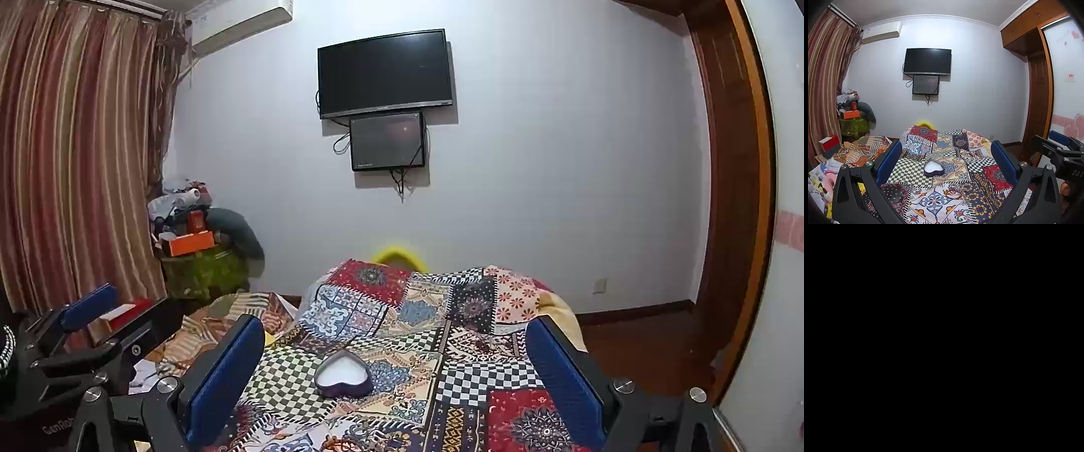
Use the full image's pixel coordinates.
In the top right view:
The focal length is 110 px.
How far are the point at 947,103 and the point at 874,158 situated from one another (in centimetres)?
129.6

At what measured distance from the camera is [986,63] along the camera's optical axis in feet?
5.447

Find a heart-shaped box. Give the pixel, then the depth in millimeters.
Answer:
(934, 168), 464 millimeters

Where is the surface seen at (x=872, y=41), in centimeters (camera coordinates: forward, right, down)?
(137.4, -147.9, -138.3)

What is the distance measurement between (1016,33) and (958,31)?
1060mm

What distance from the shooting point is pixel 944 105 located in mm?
1692

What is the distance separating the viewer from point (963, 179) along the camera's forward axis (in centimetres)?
37.6

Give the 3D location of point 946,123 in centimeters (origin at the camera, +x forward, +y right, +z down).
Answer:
(174.0, 0.8, 20.6)

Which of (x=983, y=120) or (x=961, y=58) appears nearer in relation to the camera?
(x=961, y=58)

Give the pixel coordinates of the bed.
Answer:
[963,203]

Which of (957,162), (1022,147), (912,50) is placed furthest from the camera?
(1022,147)

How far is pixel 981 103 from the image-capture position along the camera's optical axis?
5.745 feet

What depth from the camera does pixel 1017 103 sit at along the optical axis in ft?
6.022

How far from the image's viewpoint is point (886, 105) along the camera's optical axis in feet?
5.188

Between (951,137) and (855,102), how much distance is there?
57.07 inches

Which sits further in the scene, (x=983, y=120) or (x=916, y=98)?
(x=983, y=120)

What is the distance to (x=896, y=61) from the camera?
1.501m

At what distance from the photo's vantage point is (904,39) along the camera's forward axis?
1.456 metres

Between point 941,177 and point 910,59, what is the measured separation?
1.612 m
